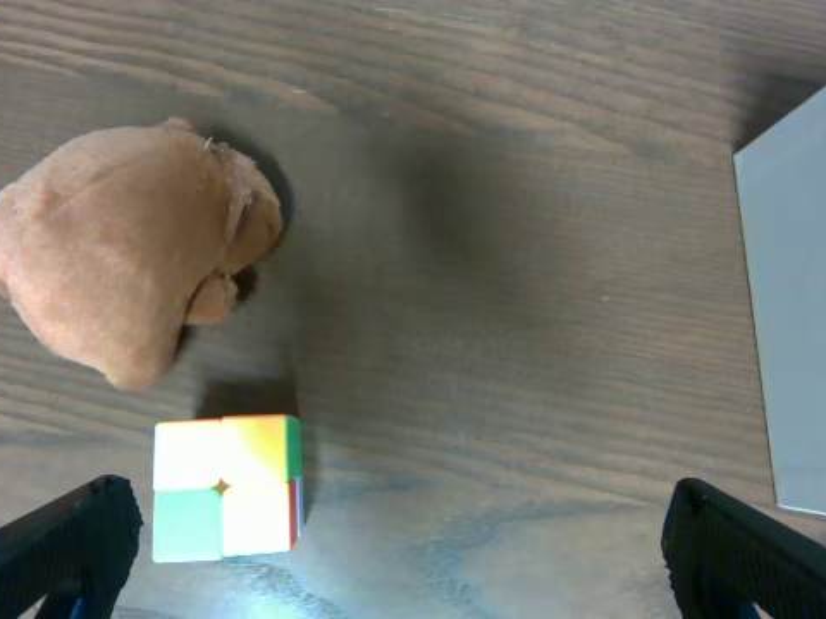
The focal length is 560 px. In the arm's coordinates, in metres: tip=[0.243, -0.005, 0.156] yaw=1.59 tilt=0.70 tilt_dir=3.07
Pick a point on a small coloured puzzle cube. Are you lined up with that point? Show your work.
Small coloured puzzle cube: pixel (226, 487)
Where the gripper would land if lowered straight down: (363, 472)
Gap right in the picture: about -0.051 m
Gap up in the picture: about -0.004 m
Picture right, in the arm's axes = (cos(yaw), sin(yaw)) = (cos(1.59), sin(1.59)) = (-0.019, 1.000)
Picture up, in the arm's axes = (-sin(yaw), cos(yaw)) = (-1.000, -0.019)
Move = gap right * picture right + gap up * picture up = -0.051 * (-0.019, 1.000) + (-0.004) * (-1.000, -0.019) = (0.005, -0.051) m
Goal = tip + move = (0.243, -0.005) + (0.005, -0.051) = (0.248, -0.056) m
Length of the move = sqrt(0.005^2 + (-0.051)^2) = 0.051 m
Lined up (within 0.02 m)? 0.051 >= 0.02, so no
